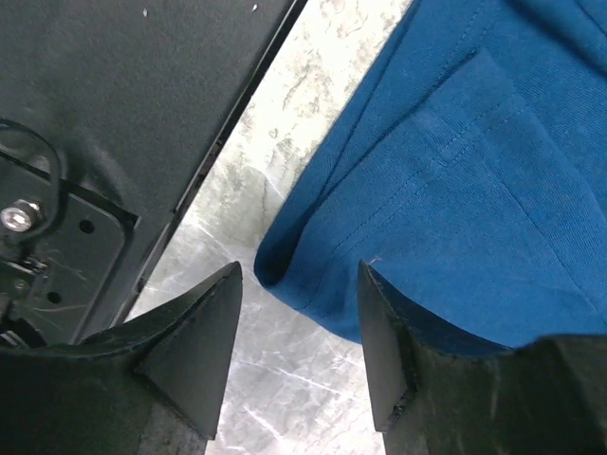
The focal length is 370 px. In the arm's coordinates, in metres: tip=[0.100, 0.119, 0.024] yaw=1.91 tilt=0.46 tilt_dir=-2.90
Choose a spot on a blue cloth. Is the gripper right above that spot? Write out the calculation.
Blue cloth: pixel (456, 177)
Where the gripper would land: (297, 261)
Offset right in the image ≈ 0.065 m
Offset up in the image ≈ 0.033 m
Image right, in the arm's axes = (cos(yaw), sin(yaw)) = (cos(1.91), sin(1.91)) = (-0.333, 0.943)
Image up, in the arm's axes = (-sin(yaw), cos(yaw)) = (-0.943, -0.333)
Move = offset right × image right + offset up × image up = 0.065 × (-0.333, 0.943) + 0.033 × (-0.943, -0.333) = (-0.053, 0.050) m
New position = tip + move = (0.100, 0.119) + (-0.053, 0.050) = (0.047, 0.169) m
Distance to move = √((-0.053)² + 0.050²) = 0.073 m
Lined up (within 0.02 m)? 0.073 ≥ 0.02, so no
